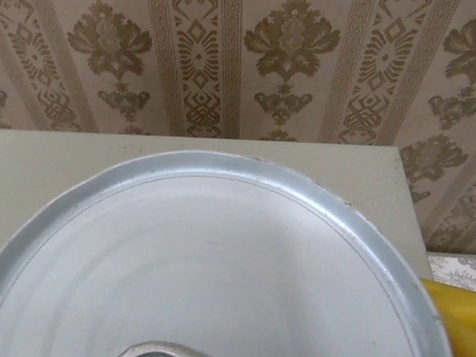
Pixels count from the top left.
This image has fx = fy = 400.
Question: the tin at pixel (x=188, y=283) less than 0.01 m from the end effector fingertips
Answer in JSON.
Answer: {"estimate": false}

